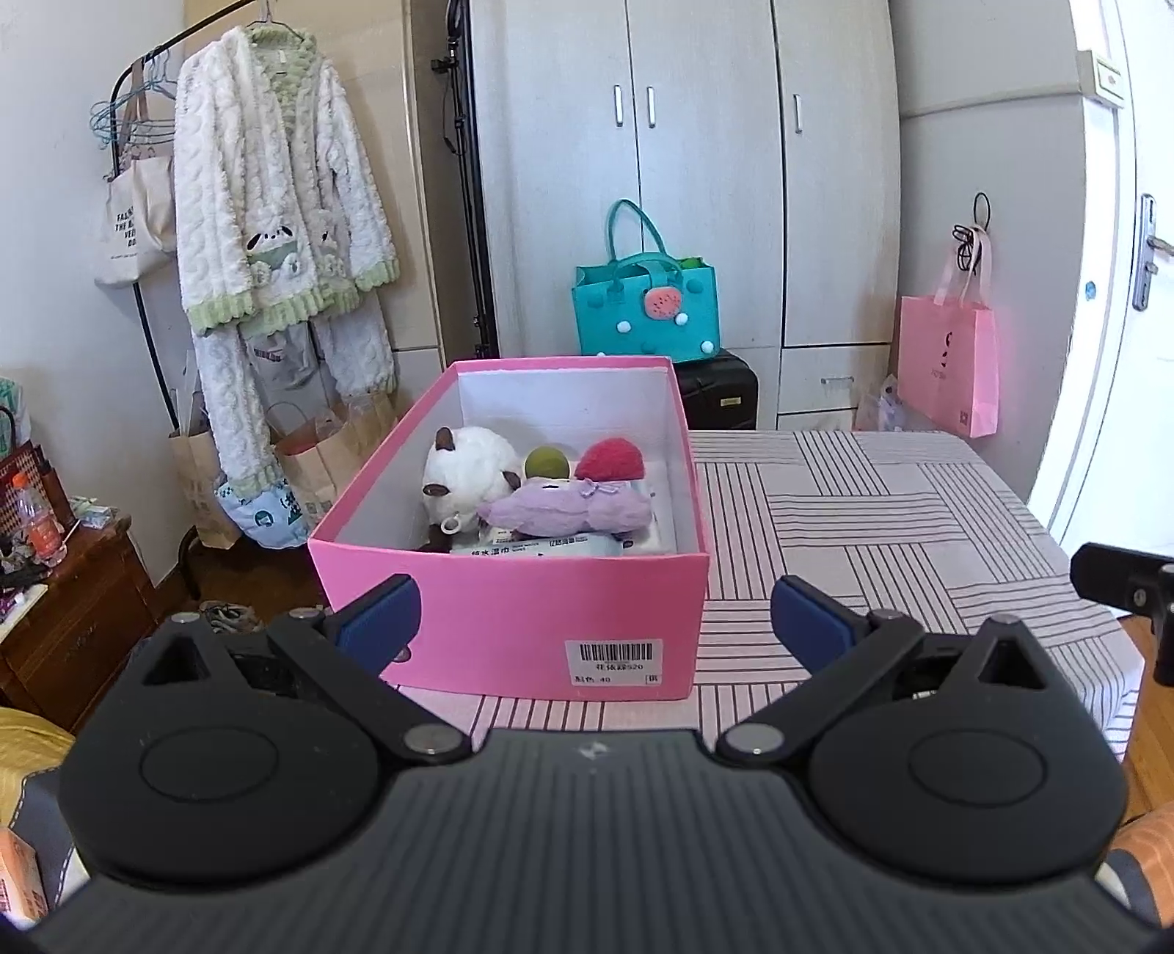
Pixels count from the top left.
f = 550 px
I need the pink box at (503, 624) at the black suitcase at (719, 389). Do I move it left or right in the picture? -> right
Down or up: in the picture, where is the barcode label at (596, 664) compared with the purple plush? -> down
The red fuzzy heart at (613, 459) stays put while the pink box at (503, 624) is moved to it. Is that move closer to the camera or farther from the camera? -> farther
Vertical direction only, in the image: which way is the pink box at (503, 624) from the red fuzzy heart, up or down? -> down
